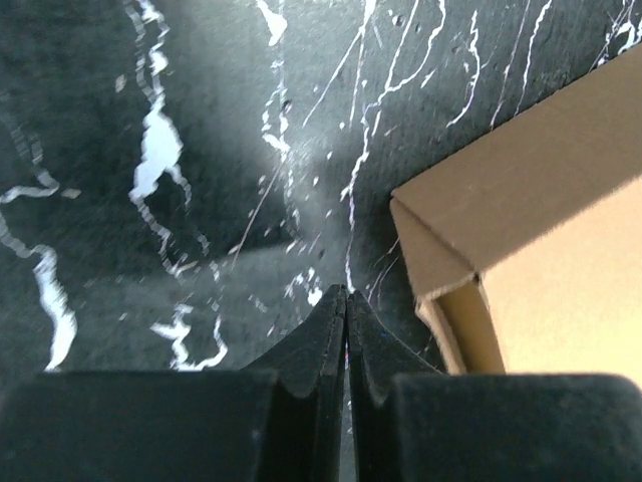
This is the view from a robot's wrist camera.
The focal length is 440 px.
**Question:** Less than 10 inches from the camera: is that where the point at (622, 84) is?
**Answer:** Yes

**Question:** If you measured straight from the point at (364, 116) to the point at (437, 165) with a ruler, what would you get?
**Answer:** About 1.5 inches

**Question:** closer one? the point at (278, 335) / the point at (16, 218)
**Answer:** The point at (16, 218)

